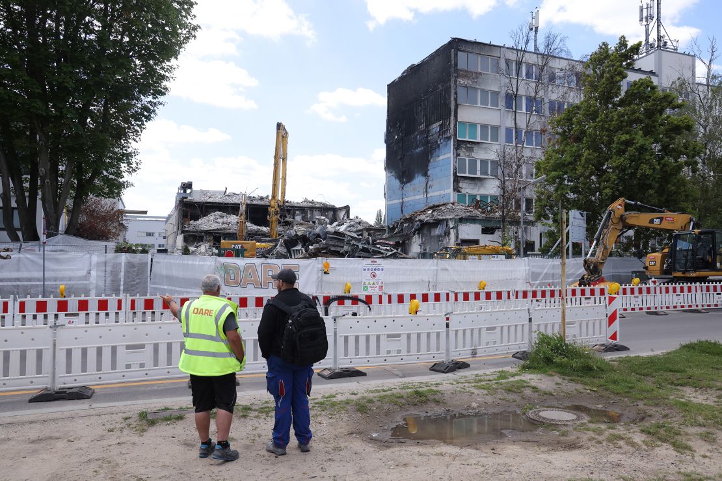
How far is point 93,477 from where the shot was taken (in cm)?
446

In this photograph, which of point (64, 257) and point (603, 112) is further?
point (603, 112)

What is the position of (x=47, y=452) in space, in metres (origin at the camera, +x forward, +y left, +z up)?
(5.04, 2.98, -2.01)

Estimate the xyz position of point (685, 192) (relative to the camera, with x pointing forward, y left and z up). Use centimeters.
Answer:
(2819, -1722, 254)

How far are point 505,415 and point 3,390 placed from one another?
659 cm

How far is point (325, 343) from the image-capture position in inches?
199

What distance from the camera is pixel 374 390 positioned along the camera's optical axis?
24.4 feet

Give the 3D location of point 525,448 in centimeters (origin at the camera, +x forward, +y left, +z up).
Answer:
(534, -166, -209)

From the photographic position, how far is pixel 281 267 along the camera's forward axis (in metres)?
17.8

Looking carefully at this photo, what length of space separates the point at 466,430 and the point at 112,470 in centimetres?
359

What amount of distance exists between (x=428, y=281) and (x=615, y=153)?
1525cm

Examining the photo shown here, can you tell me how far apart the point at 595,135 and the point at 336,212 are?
127ft

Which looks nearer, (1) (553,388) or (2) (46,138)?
(1) (553,388)

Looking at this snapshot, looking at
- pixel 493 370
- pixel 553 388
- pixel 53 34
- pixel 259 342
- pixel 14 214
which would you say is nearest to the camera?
pixel 259 342

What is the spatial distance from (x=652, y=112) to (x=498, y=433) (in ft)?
91.7

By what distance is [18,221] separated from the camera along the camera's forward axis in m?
35.7

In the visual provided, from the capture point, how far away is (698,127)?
3641 cm

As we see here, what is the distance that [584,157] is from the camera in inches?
1139

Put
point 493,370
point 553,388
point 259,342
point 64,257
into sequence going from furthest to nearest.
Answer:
1. point 64,257
2. point 493,370
3. point 553,388
4. point 259,342

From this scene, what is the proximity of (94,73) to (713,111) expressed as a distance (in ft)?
123

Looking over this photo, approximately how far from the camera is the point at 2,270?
718 inches

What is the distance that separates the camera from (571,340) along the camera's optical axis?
1044 centimetres

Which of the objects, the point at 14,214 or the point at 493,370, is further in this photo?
the point at 14,214
